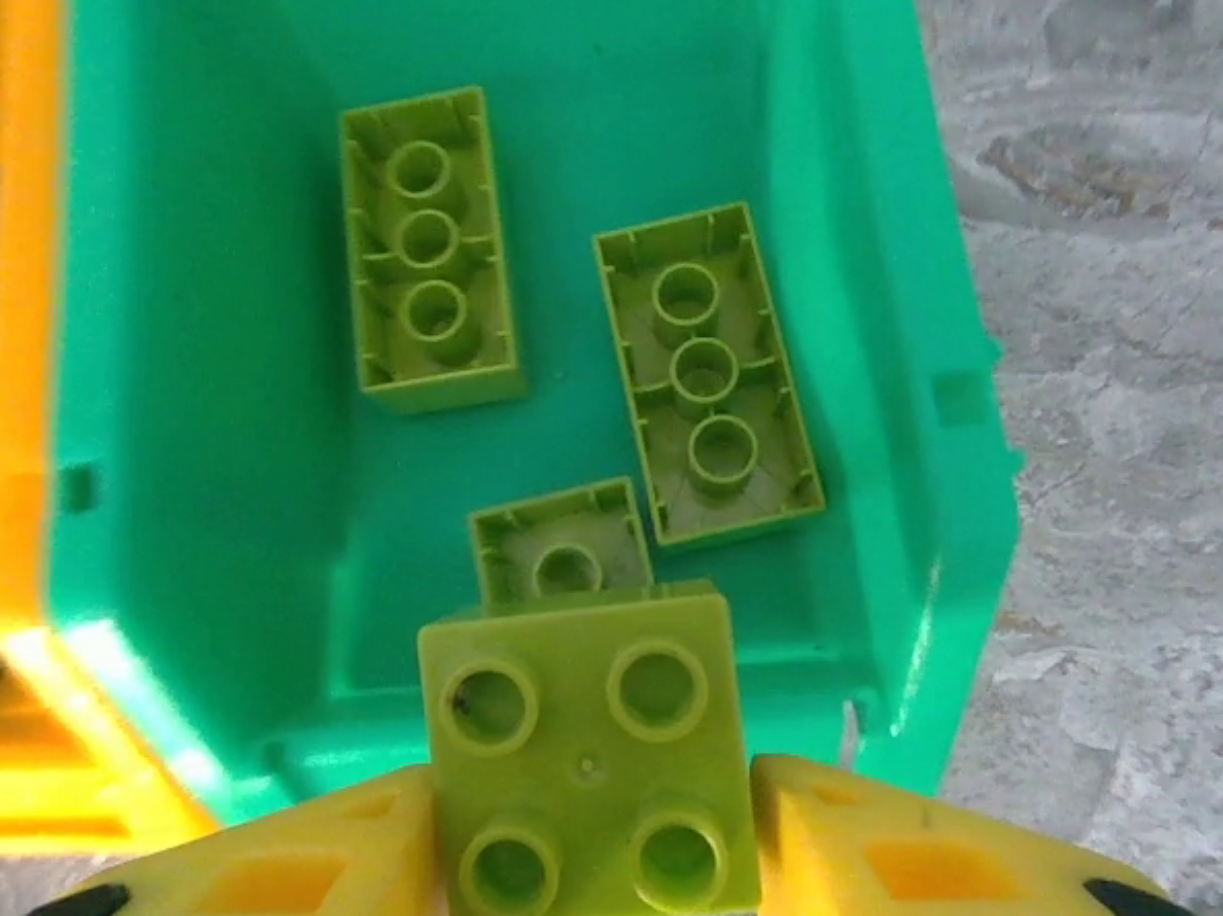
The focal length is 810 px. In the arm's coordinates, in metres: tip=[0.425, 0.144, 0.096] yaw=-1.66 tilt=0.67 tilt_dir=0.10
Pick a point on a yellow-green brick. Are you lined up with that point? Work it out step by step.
Yellow-green brick: pixel (583, 762)
Spot straight below the gripper: (604, 799)
Offset right in the picture ≈ 0.000 m
Offset up in the picture ≈ 0.006 m
Picture right, in the arm's axes = (cos(yaw), sin(yaw)) = (cos(-1.66), sin(-1.66)) = (-0.089, -0.996)
Picture up, in the arm's axes = (-sin(yaw), cos(yaw)) = (0.996, -0.089)
Move = offset right * picture right + offset up * picture up = 0.000 * (-0.089, -0.996) + 0.006 * (0.996, -0.089) = (0.006, -0.001) m
Target = tip + move = (0.425, 0.144) + (0.006, -0.001) = (0.431, 0.143) m
Distance to move = sqrt(0.006^2 + (-0.001)^2) = 0.006 m
Lined up (within 0.02 m)? 0.006 < 0.02, so yes
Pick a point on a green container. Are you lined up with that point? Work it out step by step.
Green container: pixel (890, 307)
Spot straight below the gripper: (604, 799)
Offset right in the picture ≈ 0.037 m
Offset up in the picture ≈ 0.059 m
Picture right, in the arm's axes = (cos(yaw), sin(yaw)) = (cos(-1.66), sin(-1.66)) = (-0.089, -0.996)
Picture up, in the arm's axes = (-sin(yaw), cos(yaw)) = (0.996, -0.089)
Move = offset right * picture right + offset up * picture up = 0.037 * (-0.089, -0.996) + 0.059 * (0.996, -0.089) = (0.055, -0.042) m
Target = tip + move = (0.425, 0.144) + (0.055, -0.042) = (0.480, 0.102) m
Distance to move = sqrt(0.055^2 + (-0.042)^2) = 0.069 m
Lined up (within 0.02 m)? 0.069 >= 0.02, so no
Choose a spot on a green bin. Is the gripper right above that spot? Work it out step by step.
Green bin: pixel (902, 410)
Spot straight below the gripper: (604, 799)
Offset right in the picture ≈ 0.038 m
Offset up in the picture ≈ 0.046 m
Picture right, in the arm's axes = (cos(yaw), sin(yaw)) = (cos(-1.66), sin(-1.66)) = (-0.089, -0.996)
Picture up, in the arm's axes = (-sin(yaw), cos(yaw)) = (0.996, -0.089)
Move = offset right * picture right + offset up * picture up = 0.038 * (-0.089, -0.996) + 0.046 * (0.996, -0.089) = (0.042, -0.042) m
Target = tip + move = (0.425, 0.144) + (0.042, -0.042) = (0.467, 0.102) m
Distance to move = sqrt(0.042^2 + (-0.042)^2) = 0.059 m
Lined up (within 0.02 m)? 0.059 >= 0.02, so no
